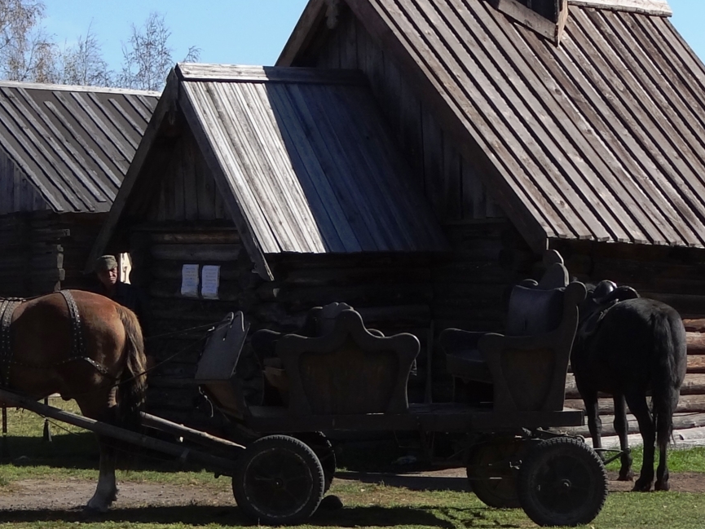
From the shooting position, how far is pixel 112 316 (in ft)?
37.9

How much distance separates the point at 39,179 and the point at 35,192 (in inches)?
11.7

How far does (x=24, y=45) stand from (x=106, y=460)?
43282 mm

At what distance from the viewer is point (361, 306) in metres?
15.2

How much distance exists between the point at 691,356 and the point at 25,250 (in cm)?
1376

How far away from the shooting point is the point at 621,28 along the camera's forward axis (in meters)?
19.7

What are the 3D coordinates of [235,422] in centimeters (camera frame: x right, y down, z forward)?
(-94, 128, 1144)

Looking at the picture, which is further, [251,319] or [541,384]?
[251,319]

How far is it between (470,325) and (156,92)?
47.2 feet

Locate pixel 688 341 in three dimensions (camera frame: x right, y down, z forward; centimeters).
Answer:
(409, 93, 1705)

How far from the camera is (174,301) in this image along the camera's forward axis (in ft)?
52.5

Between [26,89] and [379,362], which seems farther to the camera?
[26,89]

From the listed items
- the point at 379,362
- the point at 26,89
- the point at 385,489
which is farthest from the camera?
the point at 26,89

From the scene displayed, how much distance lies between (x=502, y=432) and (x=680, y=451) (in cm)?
625

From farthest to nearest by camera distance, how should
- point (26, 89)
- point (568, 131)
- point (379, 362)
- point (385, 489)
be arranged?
1. point (26, 89)
2. point (568, 131)
3. point (385, 489)
4. point (379, 362)

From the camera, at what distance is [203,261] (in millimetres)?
15574

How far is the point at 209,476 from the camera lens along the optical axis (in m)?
14.0

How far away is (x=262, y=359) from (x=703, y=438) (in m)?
7.77

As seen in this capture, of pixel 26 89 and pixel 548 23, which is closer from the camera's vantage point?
pixel 548 23

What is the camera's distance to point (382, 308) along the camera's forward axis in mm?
15522

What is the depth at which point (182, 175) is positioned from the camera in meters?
15.7

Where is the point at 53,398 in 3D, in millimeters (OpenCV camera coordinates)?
(-4890, 2184, 23171)

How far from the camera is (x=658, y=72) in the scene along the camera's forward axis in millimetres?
19104
